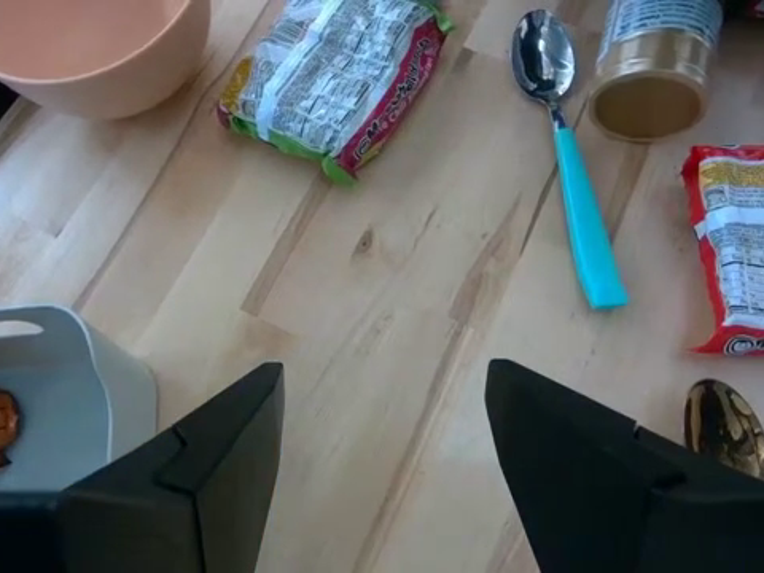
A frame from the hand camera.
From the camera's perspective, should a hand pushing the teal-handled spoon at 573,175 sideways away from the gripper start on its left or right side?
Left.
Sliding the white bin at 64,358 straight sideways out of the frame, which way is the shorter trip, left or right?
Left.
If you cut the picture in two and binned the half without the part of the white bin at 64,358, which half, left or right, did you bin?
Right.
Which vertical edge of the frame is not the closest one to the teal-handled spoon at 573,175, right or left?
Left.
